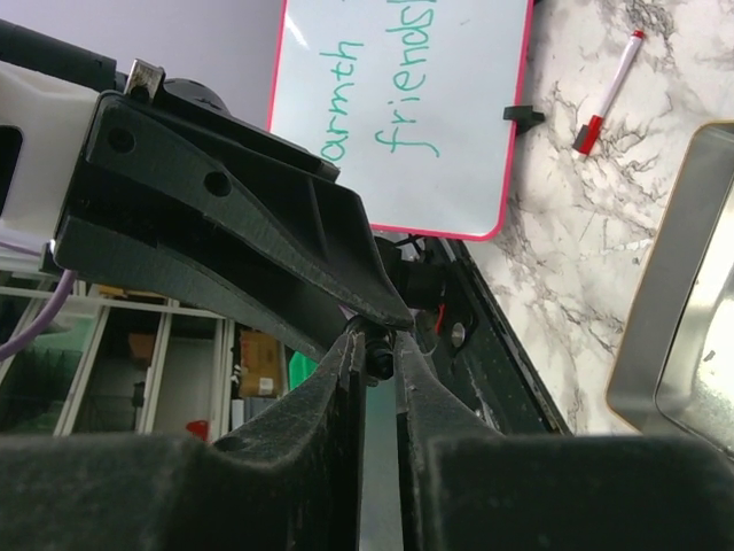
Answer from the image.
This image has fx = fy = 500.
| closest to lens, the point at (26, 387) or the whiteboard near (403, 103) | the whiteboard near (403, 103) |
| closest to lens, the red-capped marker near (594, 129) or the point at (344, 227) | the point at (344, 227) |
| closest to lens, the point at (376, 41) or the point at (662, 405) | the point at (662, 405) |
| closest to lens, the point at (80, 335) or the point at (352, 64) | the point at (352, 64) |
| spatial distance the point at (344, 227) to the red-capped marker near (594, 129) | 32.5cm |
